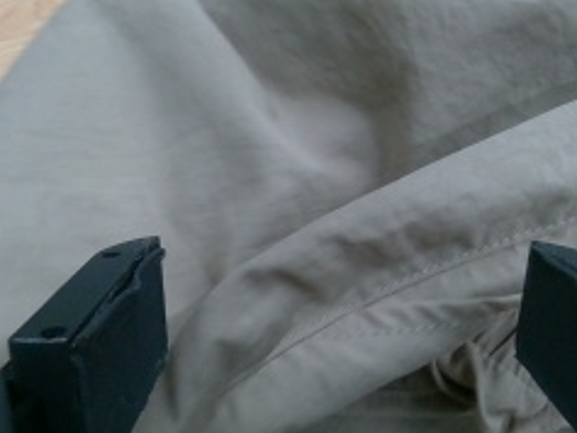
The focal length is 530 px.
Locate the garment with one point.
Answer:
(407, 135)

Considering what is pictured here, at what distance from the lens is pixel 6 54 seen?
218 millimetres

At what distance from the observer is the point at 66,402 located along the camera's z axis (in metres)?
0.07

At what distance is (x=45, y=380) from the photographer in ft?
0.21

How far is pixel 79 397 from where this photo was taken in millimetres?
65

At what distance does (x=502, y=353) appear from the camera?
0.480 feet

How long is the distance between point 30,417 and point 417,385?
12.0cm

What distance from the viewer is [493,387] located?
0.472 feet

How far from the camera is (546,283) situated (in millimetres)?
86

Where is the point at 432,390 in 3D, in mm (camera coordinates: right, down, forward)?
(43, 52, 156)

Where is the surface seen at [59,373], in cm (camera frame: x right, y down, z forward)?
(-2.8, 1.9, 6.4)

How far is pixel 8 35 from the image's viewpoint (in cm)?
22.5

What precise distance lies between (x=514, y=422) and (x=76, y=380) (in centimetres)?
13.0
